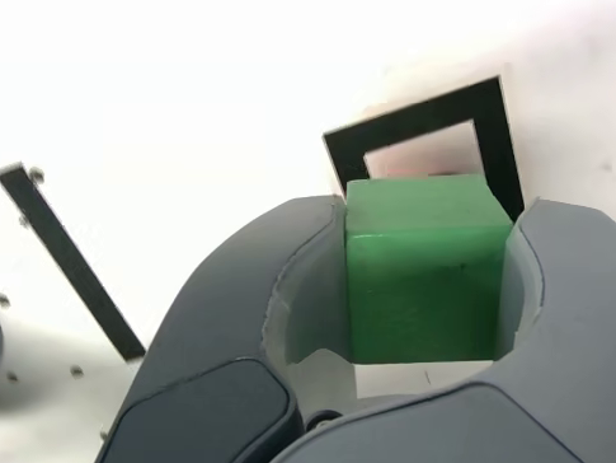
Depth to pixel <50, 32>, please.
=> 0.265m
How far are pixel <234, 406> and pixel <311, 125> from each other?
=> 0.219m
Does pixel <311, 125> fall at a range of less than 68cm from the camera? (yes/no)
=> Yes
